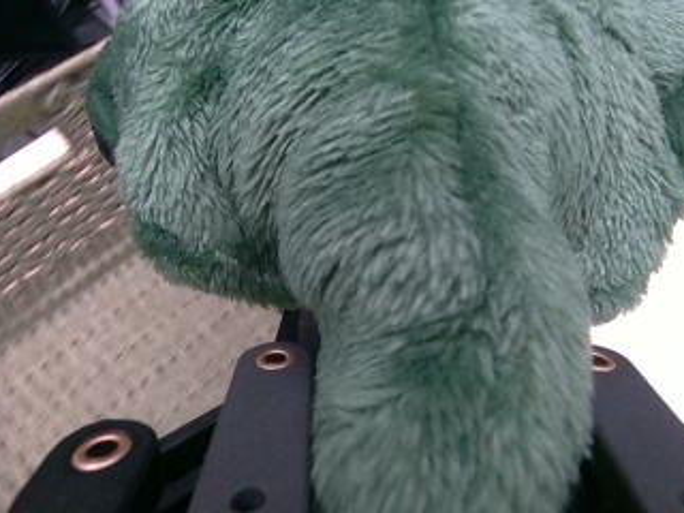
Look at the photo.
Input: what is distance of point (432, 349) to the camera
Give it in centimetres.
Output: 6.1 centimetres.
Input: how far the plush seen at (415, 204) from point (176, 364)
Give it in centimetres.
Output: 26.2 centimetres.
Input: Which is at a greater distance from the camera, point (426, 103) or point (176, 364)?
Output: Point (176, 364).
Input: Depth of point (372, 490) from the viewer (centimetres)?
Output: 5.7 centimetres.
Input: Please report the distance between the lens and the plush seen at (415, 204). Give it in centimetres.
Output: 6.5 centimetres.
